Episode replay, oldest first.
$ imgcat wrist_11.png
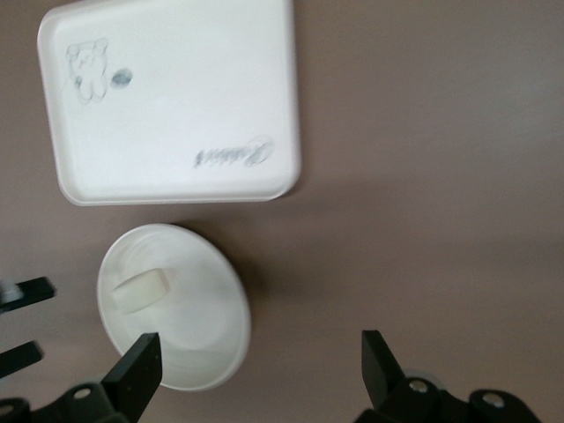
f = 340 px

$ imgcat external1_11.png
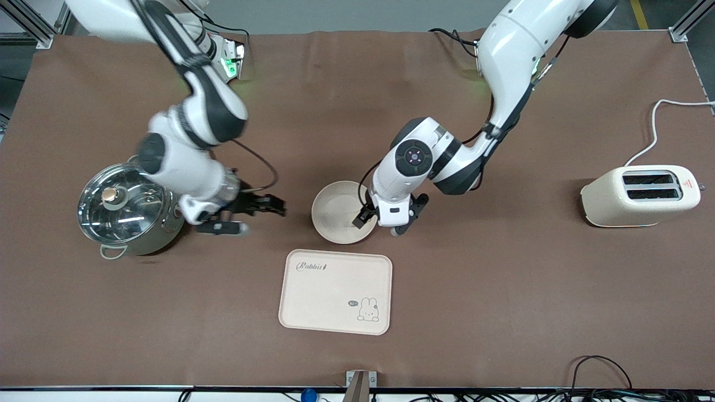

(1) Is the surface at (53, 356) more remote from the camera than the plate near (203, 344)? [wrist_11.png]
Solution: Yes
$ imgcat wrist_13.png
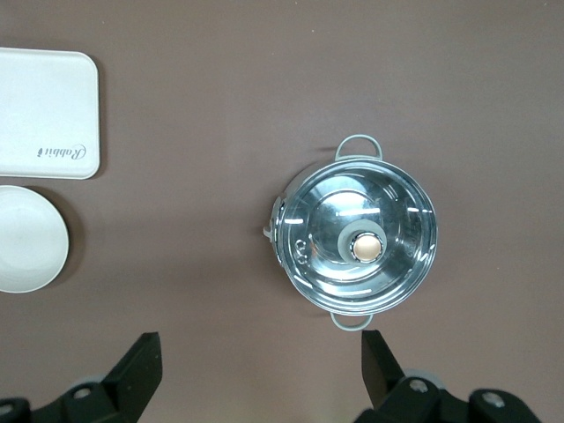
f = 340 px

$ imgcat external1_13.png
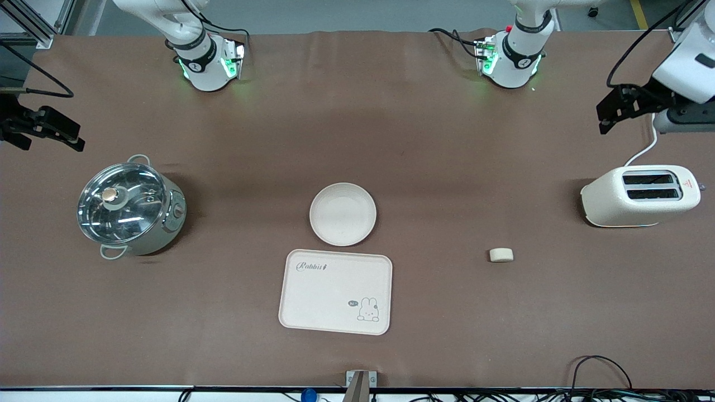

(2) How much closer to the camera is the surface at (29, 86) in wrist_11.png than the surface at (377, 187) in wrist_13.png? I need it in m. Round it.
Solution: 0.16 m
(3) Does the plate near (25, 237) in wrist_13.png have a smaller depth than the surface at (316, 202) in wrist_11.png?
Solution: No
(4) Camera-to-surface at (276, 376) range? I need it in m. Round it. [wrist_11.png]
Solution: About 0.37 m
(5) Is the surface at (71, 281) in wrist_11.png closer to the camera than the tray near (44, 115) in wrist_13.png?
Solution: Yes
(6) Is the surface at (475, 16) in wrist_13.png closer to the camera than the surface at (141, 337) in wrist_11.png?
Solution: No
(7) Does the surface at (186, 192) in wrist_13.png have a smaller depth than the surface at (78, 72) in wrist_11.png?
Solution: No
